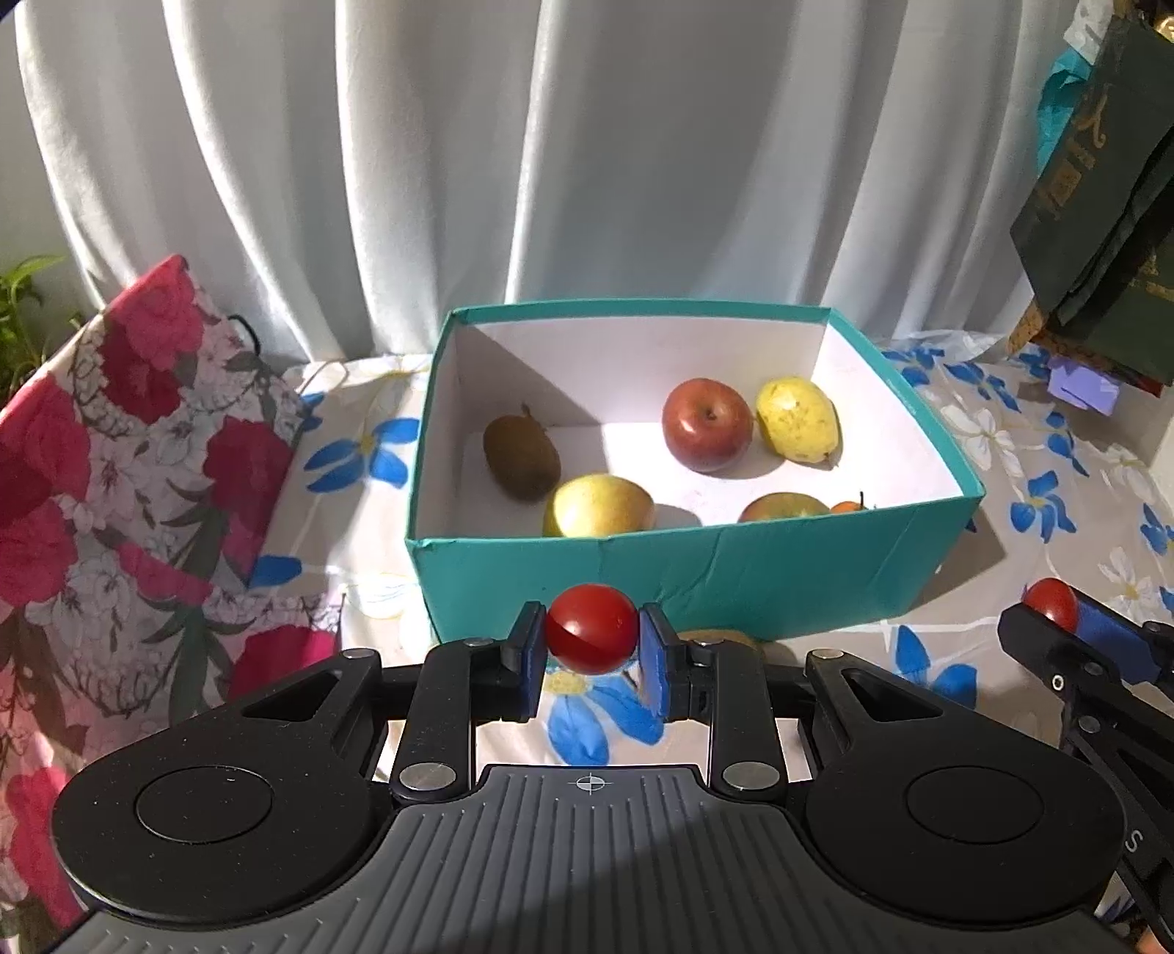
To get the brown kiwi sharp after focusing on the small red tomato at pixel (593, 624), would the focus have to move closer in? -> No.
To drag a cursor across this photo from the brown kiwi to the red apple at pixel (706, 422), which way would you move the mouse, left or right? -> Right.
If I put my fingers on the left side of the red apple, from the camera's view, are they between the red apple and the brown kiwi? -> Yes.
Suppose a depth sensor read the red apple as exactly as far away as the small red tomato at pixel (593, 624), and the reading for the small red tomato at pixel (593, 624) was accurate. Was the reading for the red apple too high or too low? -> Too low.
